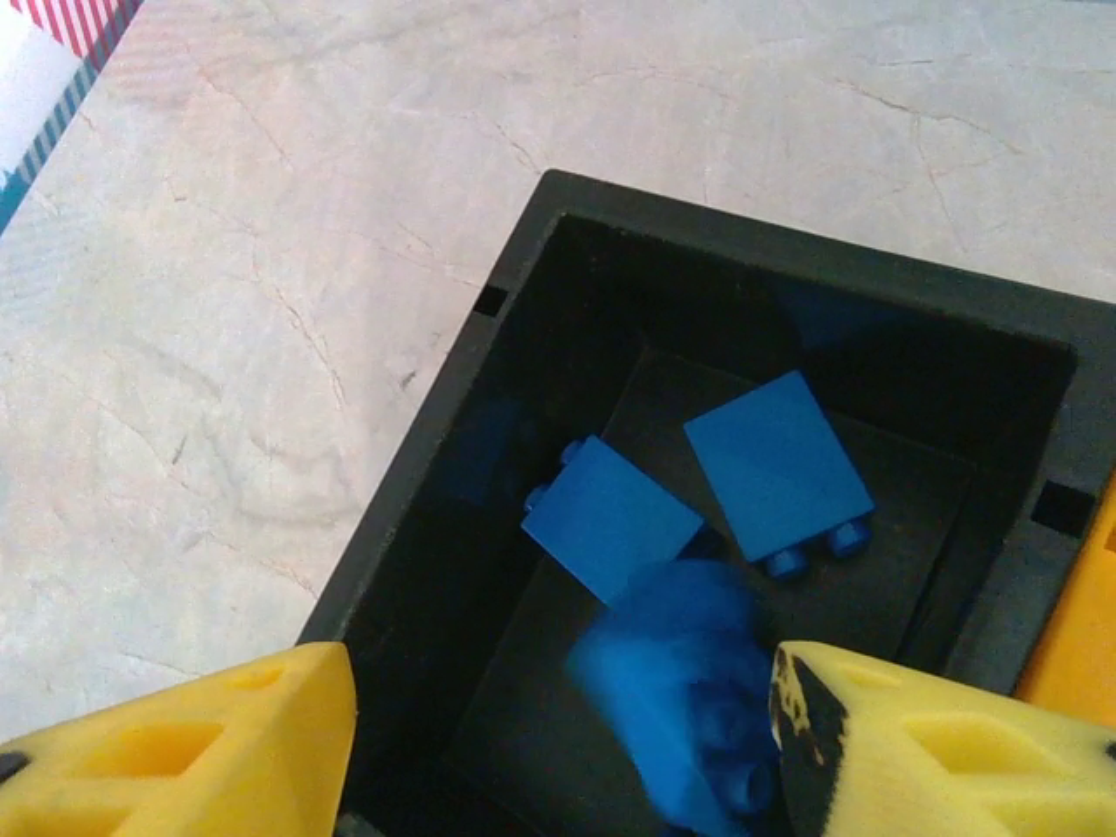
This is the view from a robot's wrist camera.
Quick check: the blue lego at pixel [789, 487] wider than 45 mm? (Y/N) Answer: N
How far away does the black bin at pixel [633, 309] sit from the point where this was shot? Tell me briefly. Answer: Approximately 192 mm.
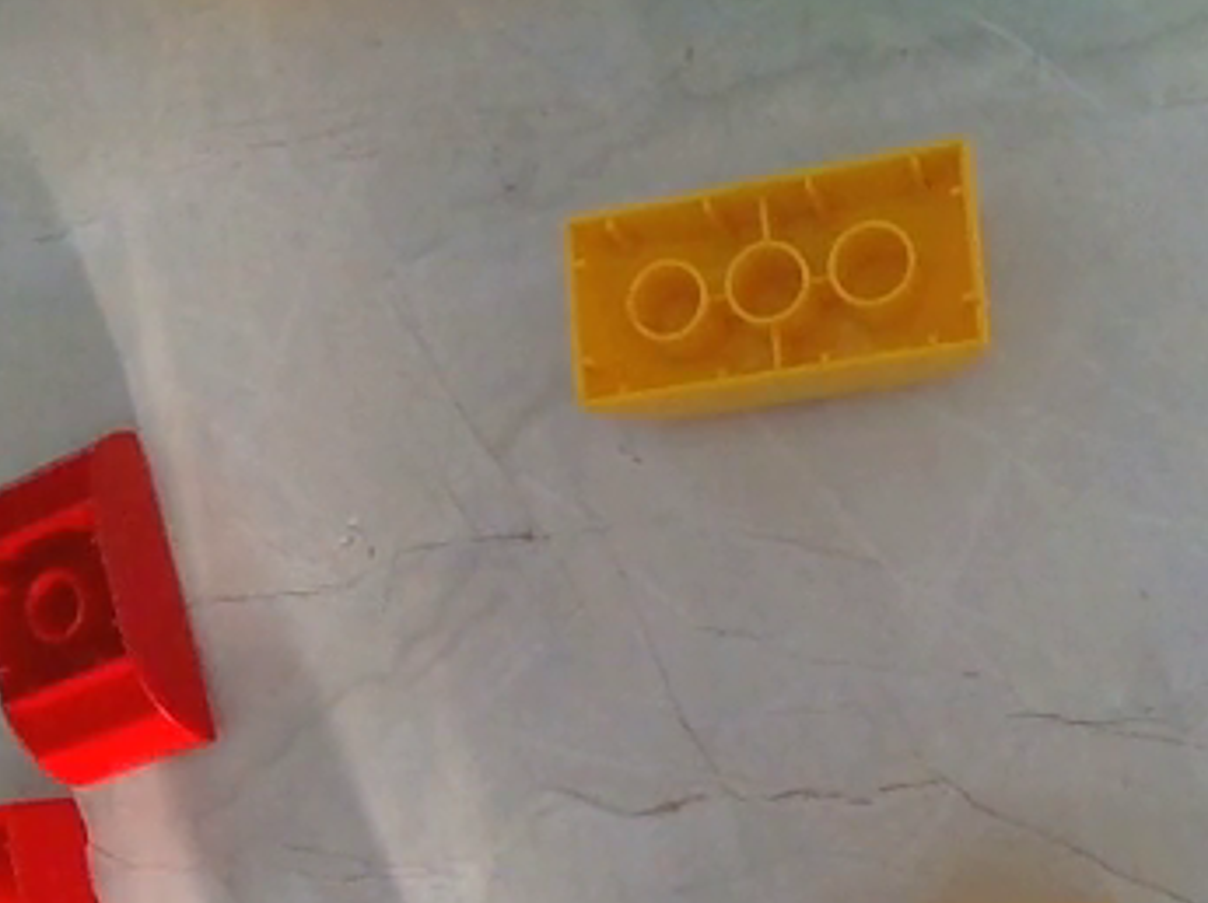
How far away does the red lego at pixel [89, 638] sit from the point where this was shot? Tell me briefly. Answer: Approximately 253 mm.
